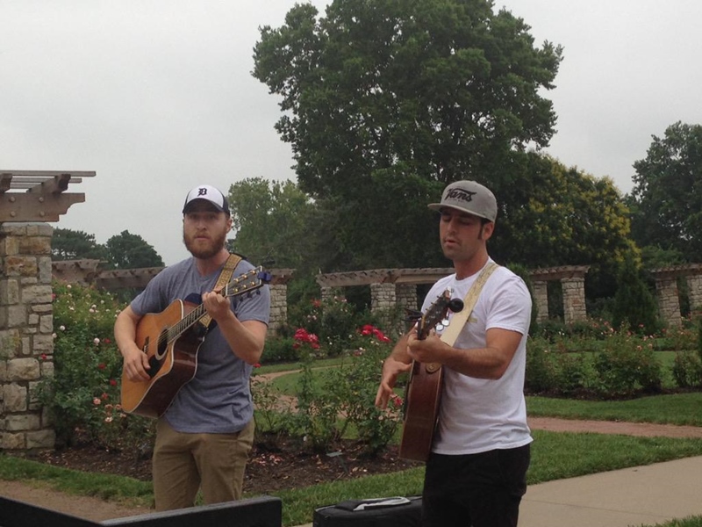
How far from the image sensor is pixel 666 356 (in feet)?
65.8

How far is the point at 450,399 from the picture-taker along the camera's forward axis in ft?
9.84

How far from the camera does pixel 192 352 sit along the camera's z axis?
345cm

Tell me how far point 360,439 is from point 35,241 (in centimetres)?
441

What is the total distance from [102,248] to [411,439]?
73310 mm

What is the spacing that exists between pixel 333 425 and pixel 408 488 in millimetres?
2139

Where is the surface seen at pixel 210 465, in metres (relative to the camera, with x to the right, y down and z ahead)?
(-0.54, 0.78, 3.39)

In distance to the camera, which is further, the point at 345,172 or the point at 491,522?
the point at 345,172

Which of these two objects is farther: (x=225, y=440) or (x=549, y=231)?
(x=549, y=231)

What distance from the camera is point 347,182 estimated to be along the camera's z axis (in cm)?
3506

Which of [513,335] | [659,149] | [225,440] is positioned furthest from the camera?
[659,149]

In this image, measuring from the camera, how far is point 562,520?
229 inches

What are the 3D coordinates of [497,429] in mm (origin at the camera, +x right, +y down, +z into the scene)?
(486, 554, 2928)

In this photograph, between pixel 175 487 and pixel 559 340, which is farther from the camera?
pixel 559 340

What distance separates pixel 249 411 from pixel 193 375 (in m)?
0.28

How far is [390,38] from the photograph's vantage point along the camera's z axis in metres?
34.9

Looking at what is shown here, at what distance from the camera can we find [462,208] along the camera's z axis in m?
3.02

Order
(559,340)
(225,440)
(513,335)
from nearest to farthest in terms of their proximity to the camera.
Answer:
1. (513,335)
2. (225,440)
3. (559,340)

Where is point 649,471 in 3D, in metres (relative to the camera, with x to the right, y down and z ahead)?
(2.56, 1.77, 7.52)

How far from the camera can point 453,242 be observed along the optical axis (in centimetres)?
308

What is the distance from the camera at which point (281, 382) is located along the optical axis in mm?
16703

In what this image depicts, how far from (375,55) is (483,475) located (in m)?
33.1

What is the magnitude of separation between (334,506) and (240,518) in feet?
5.30
